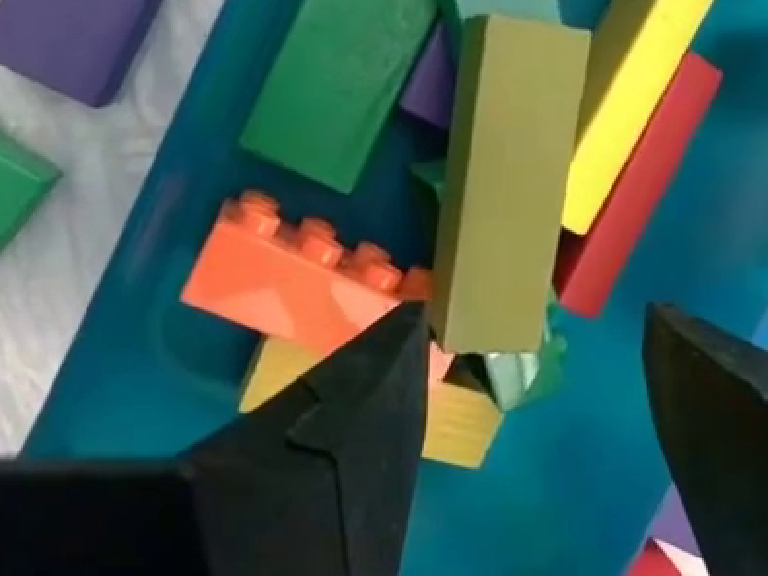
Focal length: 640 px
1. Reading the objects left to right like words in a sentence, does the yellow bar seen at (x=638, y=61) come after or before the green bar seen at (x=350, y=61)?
After
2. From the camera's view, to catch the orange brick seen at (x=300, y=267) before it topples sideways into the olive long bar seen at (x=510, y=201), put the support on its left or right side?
Right
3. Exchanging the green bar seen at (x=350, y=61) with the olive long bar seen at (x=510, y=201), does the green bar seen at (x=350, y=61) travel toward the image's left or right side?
Right
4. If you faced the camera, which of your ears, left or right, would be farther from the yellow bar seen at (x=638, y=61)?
Right
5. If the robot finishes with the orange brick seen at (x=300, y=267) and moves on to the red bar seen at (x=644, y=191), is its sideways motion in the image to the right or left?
Right
